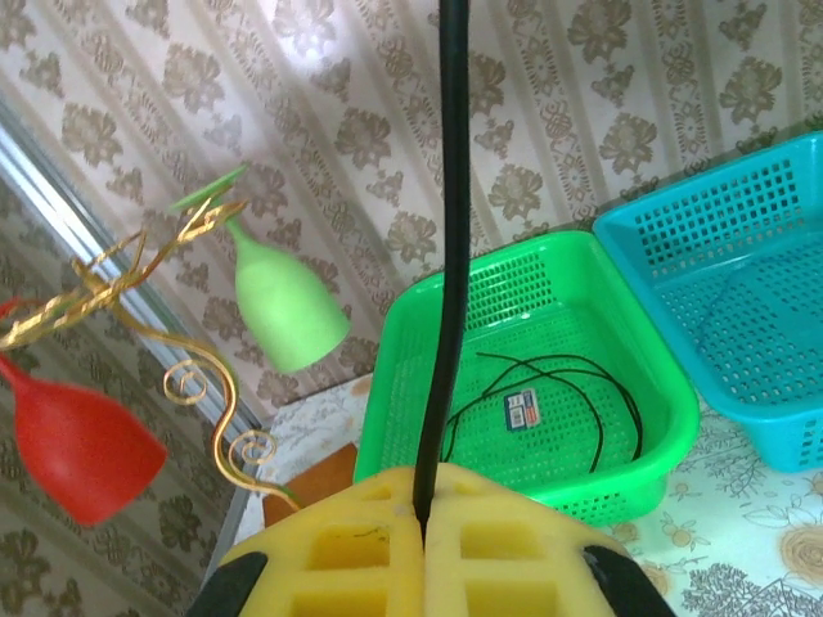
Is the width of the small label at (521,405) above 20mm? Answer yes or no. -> Yes.
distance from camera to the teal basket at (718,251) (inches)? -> Approximately 23in.
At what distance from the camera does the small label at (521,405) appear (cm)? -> Approximately 53cm.
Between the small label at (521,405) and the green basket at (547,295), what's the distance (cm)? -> Approximately 17cm.
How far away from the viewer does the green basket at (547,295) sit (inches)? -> Approximately 25in.
